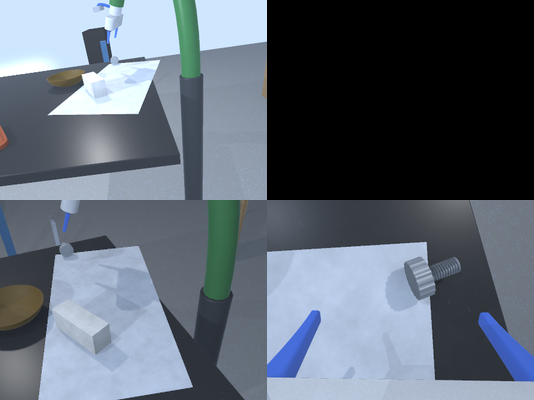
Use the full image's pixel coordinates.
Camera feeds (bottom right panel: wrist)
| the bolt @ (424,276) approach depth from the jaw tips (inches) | 4.1 |
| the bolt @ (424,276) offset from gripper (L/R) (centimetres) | right 3.3 |
